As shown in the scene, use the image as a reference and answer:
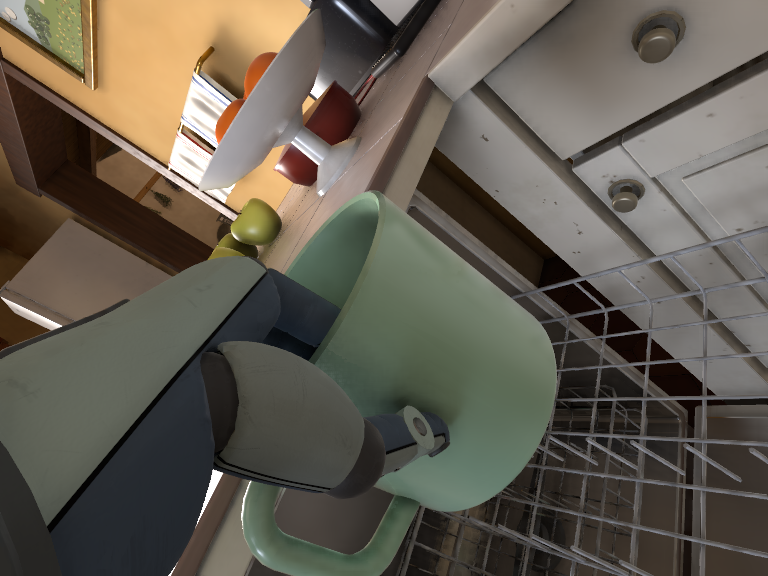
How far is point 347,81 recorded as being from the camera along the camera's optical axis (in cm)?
104.6

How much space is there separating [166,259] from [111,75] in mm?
1679

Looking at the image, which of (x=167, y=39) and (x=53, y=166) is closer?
(x=167, y=39)

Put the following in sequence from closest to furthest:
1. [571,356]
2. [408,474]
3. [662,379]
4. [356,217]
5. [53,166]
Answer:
[408,474]
[356,217]
[571,356]
[662,379]
[53,166]

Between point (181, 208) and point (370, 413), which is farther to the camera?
point (181, 208)

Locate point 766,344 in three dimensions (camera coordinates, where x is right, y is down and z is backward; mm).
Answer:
(569, 84, -643)

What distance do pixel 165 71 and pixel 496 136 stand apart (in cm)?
145.2

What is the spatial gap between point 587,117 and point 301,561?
470 mm

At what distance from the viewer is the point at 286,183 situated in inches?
70.28

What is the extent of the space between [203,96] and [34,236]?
11.321ft

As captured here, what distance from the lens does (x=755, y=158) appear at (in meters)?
0.426

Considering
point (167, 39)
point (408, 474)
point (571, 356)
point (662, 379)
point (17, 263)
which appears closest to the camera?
point (408, 474)

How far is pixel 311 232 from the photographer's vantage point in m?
0.490

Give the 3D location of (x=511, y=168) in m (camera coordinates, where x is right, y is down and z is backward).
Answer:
(0.152, -0.143, -0.516)

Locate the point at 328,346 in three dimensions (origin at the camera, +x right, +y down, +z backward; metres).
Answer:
(-0.016, 0.017, -0.128)

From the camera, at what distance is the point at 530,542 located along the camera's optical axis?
0.474 m

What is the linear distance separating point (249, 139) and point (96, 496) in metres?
0.469

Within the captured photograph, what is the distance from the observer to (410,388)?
0.141m

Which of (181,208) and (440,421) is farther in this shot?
(181,208)

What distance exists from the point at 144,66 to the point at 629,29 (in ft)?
5.373

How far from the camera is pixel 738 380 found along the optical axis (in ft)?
2.344

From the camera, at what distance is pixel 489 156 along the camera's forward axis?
513mm

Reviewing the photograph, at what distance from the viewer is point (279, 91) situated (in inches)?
17.84
